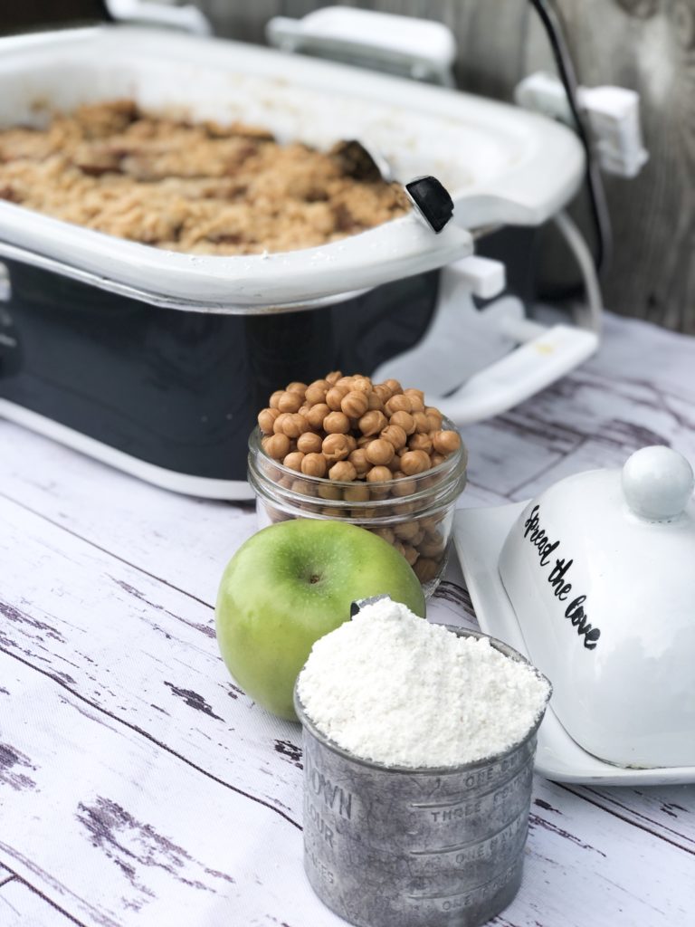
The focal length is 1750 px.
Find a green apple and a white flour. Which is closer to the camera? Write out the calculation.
Green apple: at (299, 599), depth ≈ 63.9 cm
White flour: at (417, 692), depth ≈ 56.9 cm
Comparison: 56.9 < 63.9
Closer: white flour
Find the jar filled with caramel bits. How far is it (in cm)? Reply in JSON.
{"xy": [361, 463], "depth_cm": 69.5}
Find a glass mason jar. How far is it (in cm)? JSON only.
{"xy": [369, 505], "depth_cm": 69.6}
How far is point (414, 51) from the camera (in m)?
1.025
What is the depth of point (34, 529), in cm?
80.1
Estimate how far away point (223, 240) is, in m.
0.875
